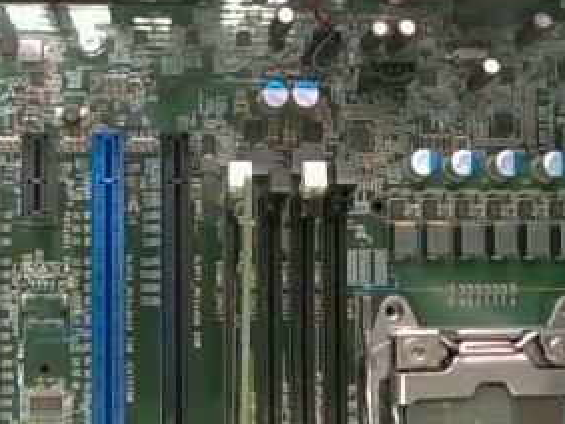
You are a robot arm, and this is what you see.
Input: How far is it from point (554,7) over to point (6,137) (meters)? Reply in plain English.
Output: Close to 0.177m.
Input: Is distance camera to point (554,7) smaller than 0.5m?
Output: yes
Input: If I'm looking through this camera, how far away is point (68,407) (meters)? Reply in plain English.
Output: 0.228m or so.
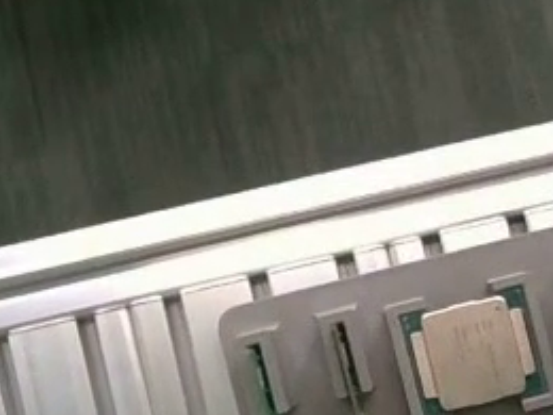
Input: How far is it from point (235,81) over to point (35,235) (meters)? Reply in plain English.
Output: Close to 0.363m.
Input: Is distance camera to point (394,201) smaller than 0.2m?
Output: no
Input: If I'm looking through this camera, how far away is point (35,235) (meters)? Reply in plain English.
Output: 1.261m or so.
